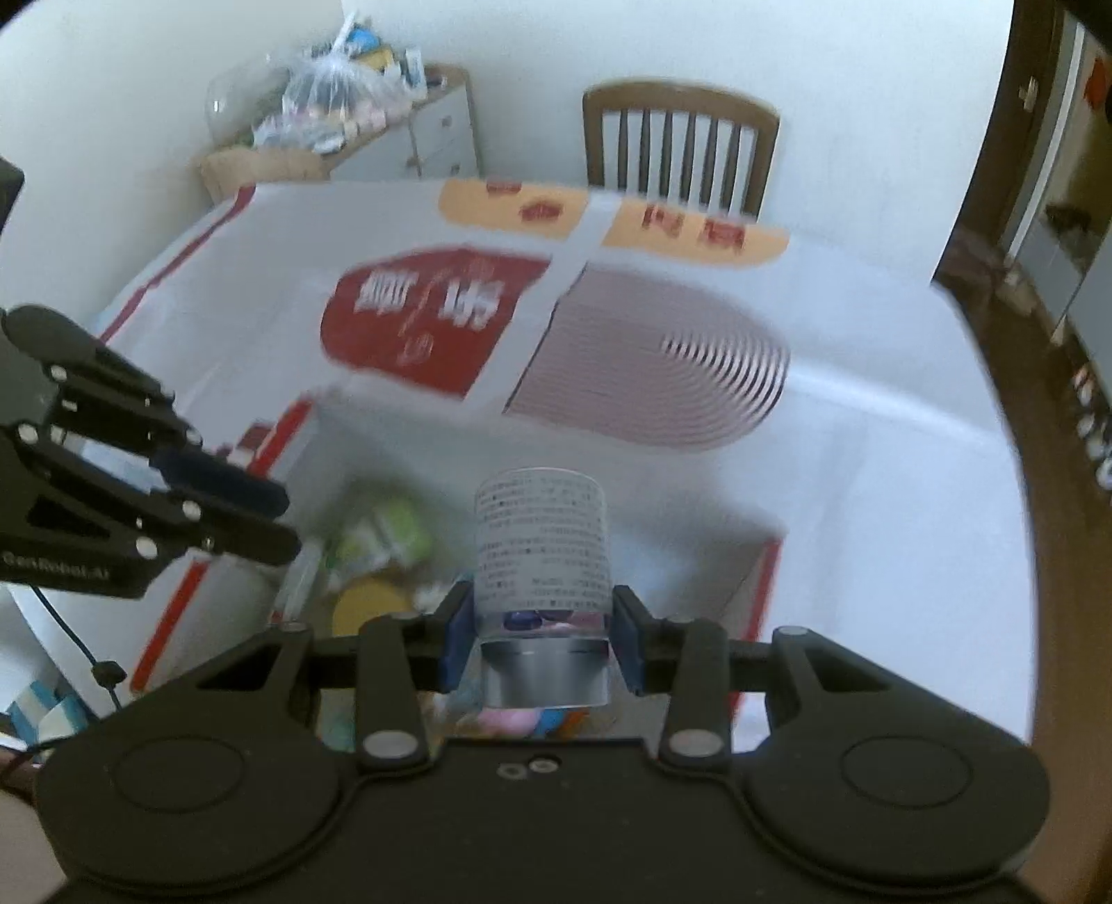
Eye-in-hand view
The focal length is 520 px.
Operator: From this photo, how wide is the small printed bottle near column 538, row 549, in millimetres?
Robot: 36 millimetres
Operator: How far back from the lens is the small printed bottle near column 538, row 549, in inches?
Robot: 5.0 inches
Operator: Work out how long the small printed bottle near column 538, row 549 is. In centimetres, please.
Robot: 6.2 centimetres
